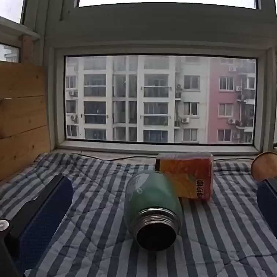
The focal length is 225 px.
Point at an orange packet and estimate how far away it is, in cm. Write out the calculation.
Position in the image: (188, 179)
Endpoints: (184, 153), (184, 197)
Span in the image = 197 - 153 = 44 px
Physical span: about 7.7 cm
Distance = focal length * physical span / span in the image = 225 * 7.7 / 44 = 39.4 cm
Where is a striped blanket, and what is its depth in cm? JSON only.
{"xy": [201, 274], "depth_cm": 19.6}
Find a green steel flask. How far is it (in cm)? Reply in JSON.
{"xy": [153, 209], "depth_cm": 24.2}
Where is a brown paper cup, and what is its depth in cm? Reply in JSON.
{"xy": [268, 165], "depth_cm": 39.3}
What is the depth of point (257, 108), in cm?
69.2
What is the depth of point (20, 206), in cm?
29.6
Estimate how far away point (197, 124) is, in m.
0.721
